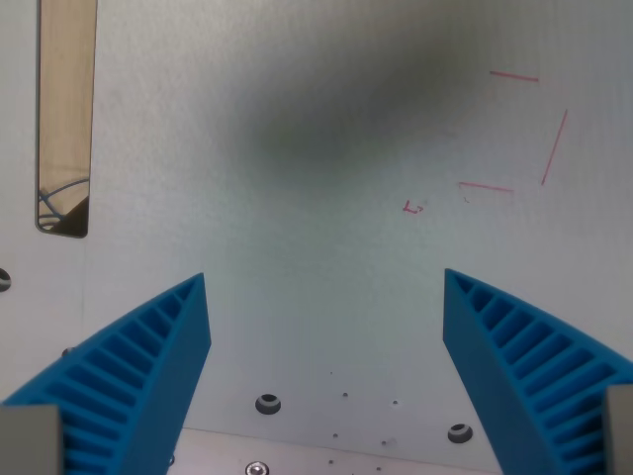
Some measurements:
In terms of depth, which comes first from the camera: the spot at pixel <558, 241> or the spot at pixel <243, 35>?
the spot at pixel <243, 35>

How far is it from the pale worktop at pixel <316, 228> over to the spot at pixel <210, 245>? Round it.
~7 centimeters

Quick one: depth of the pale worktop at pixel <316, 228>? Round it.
~38 centimeters

